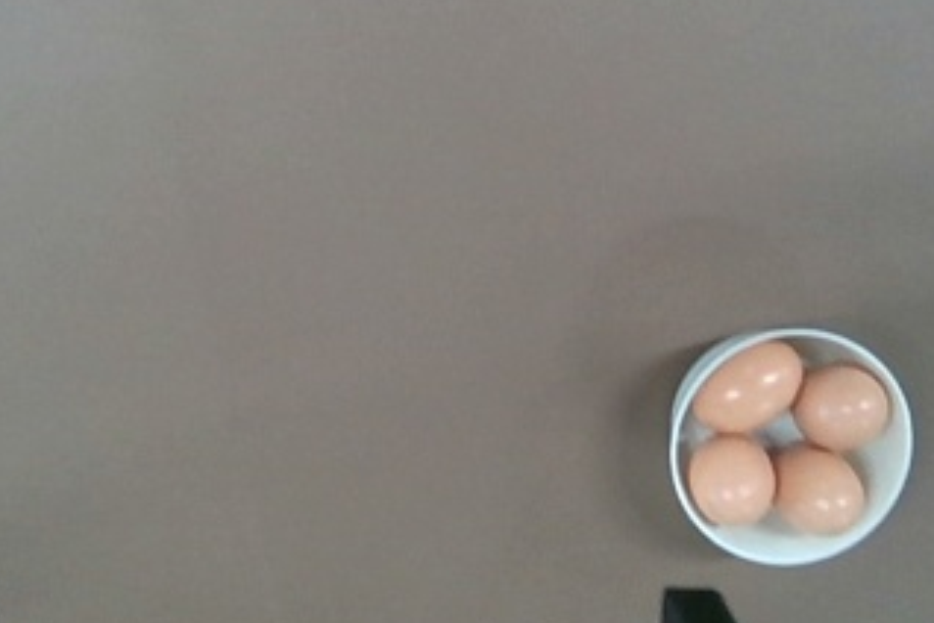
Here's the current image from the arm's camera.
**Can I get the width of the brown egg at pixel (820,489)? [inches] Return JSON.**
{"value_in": 1.5}

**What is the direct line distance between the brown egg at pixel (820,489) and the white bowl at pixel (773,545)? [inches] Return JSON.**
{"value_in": 1.7}

